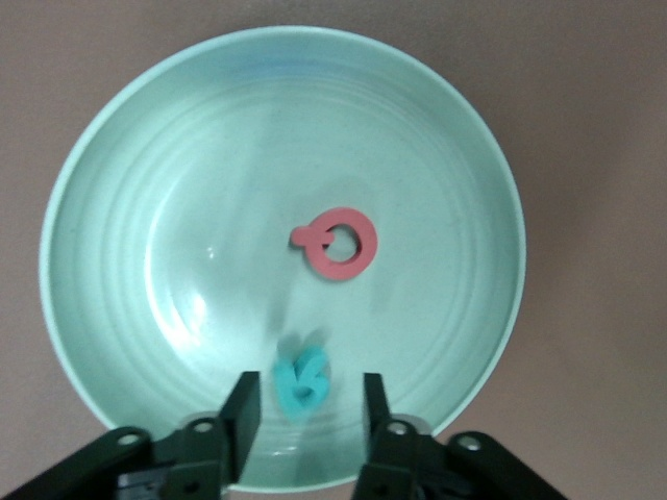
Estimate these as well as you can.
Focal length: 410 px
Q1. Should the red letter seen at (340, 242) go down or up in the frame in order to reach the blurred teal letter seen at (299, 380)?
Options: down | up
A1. down

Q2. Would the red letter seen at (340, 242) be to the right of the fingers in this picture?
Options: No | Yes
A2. Yes

